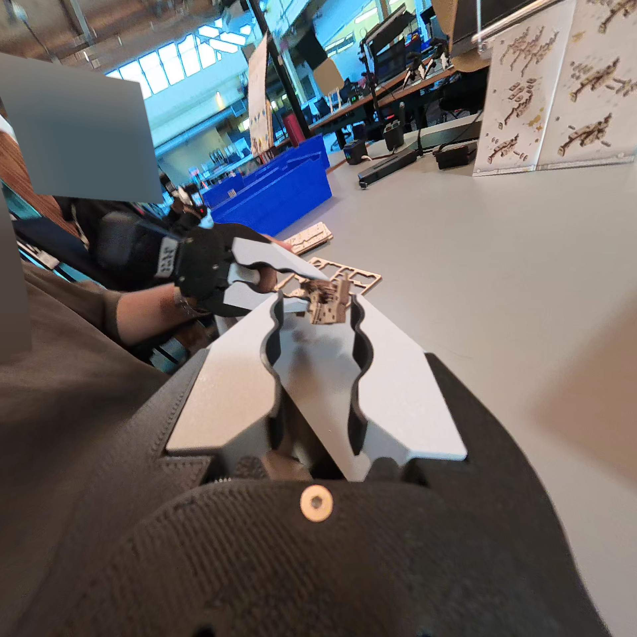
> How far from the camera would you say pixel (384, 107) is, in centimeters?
213.0 centimetres
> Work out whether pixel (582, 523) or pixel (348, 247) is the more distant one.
Pixel (348, 247)
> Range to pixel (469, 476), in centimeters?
5.8 centimetres
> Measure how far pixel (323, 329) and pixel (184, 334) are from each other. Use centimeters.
122.2 centimetres
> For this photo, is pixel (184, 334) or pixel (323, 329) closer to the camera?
Pixel (323, 329)
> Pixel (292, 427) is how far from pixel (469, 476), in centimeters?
19.9 centimetres
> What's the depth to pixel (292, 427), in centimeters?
23.8 centimetres
